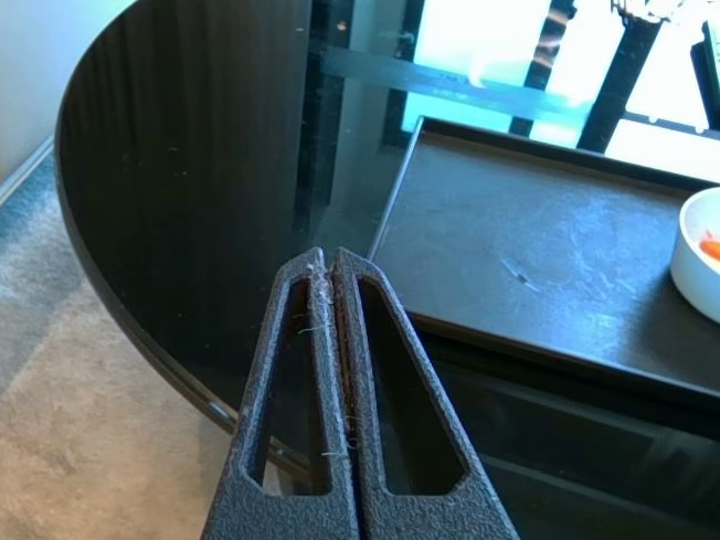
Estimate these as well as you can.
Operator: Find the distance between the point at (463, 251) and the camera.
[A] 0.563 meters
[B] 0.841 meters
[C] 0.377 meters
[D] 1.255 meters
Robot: A
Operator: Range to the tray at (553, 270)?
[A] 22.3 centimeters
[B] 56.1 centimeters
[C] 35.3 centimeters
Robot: B
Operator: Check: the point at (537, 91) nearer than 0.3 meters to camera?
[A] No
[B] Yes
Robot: A
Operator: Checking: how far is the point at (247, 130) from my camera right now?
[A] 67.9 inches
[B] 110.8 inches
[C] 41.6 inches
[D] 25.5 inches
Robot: D
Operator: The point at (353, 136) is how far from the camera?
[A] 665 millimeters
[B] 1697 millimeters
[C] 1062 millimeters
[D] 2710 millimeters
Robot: A
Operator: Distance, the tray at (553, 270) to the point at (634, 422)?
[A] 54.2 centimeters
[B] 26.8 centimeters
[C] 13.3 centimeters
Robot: C
